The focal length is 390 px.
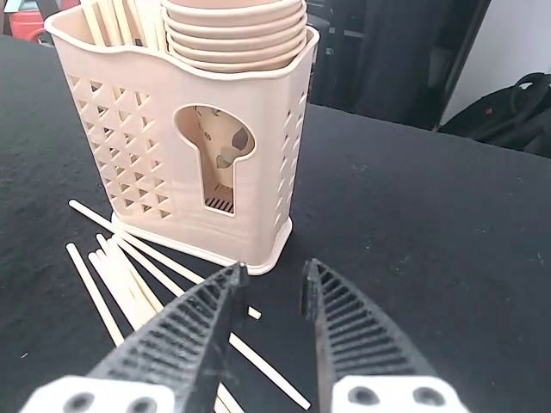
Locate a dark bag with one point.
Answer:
(509, 103)

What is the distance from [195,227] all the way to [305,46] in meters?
0.15

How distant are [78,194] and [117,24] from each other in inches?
5.92

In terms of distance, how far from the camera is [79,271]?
0.915 feet

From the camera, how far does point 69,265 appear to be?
282 mm

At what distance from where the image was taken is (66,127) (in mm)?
411

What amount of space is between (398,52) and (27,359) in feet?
3.61

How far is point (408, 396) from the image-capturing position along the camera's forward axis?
0.07 meters

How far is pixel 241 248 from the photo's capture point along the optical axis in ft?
0.94

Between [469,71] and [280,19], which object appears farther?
[469,71]

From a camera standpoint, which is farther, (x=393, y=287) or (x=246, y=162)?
(x=393, y=287)

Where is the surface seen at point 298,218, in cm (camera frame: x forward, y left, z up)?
(34.0, -2.4, -1.6)

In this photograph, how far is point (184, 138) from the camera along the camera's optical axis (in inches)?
9.14

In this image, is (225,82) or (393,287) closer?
(225,82)

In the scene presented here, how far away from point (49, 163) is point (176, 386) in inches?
13.64

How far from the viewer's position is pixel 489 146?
0.43 meters

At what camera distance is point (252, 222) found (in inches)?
10.38

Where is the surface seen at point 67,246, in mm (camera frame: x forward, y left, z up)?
(293, 151, -34)
